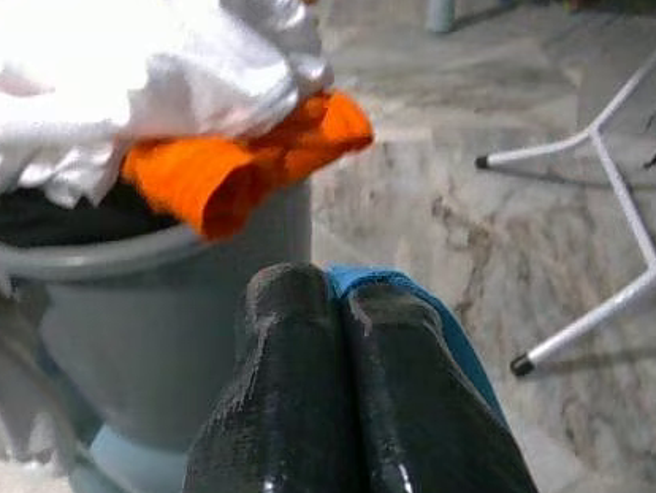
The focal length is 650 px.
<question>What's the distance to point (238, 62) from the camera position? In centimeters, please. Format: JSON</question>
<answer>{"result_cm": 40.7}</answer>
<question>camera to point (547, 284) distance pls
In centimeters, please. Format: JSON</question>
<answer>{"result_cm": 117.6}</answer>
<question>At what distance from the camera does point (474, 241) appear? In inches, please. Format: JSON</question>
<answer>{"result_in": 50.2}</answer>
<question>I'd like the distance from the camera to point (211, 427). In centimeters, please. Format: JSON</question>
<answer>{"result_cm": 6.4}</answer>
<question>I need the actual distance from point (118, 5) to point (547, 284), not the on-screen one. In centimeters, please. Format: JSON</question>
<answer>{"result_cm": 96.1}</answer>
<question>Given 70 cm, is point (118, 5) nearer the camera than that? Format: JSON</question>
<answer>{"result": true}</answer>
